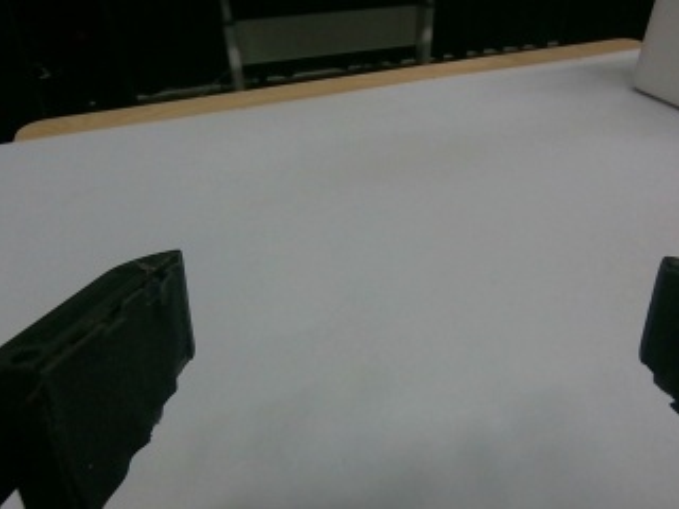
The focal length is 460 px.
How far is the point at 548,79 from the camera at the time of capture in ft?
1.56

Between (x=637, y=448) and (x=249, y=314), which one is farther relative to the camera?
(x=249, y=314)

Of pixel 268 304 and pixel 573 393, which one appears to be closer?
pixel 573 393

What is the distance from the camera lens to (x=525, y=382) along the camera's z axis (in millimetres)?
194

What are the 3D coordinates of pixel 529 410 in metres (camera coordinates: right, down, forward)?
(0.078, 0.064, 0.184)

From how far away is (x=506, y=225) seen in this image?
28.0cm

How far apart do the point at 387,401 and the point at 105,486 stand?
0.14m

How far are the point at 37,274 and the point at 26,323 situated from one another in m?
0.04

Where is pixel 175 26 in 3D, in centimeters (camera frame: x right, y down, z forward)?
(-59.6, -83.2, 172.1)

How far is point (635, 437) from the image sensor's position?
0.17m

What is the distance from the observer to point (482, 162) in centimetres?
34.1

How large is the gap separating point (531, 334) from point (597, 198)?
0.14 m

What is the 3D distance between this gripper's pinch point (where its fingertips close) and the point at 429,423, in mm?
93

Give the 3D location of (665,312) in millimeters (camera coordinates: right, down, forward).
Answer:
(59, 11, 79)

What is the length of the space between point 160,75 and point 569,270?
1973 mm

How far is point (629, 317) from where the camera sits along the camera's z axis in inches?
8.62

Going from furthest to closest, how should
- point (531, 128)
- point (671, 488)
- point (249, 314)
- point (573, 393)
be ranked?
point (531, 128) → point (249, 314) → point (573, 393) → point (671, 488)

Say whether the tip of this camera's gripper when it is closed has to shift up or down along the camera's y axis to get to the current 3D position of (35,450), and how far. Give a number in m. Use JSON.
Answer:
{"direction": "down", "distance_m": 0.017}

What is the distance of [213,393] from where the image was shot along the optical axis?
0.650ft

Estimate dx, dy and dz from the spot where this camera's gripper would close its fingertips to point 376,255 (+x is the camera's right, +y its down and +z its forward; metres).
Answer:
(0.003, -0.007, 0.150)

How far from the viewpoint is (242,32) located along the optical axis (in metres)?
1.62

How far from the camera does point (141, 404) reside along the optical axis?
0.08 metres

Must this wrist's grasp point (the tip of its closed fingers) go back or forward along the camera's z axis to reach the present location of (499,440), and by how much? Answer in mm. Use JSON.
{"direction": "forward", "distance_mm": 62}

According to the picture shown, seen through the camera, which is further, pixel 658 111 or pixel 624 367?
pixel 658 111

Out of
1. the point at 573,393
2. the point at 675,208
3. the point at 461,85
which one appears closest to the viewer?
the point at 573,393

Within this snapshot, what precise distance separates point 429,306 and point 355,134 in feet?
0.66

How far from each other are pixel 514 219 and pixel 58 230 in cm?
28.2
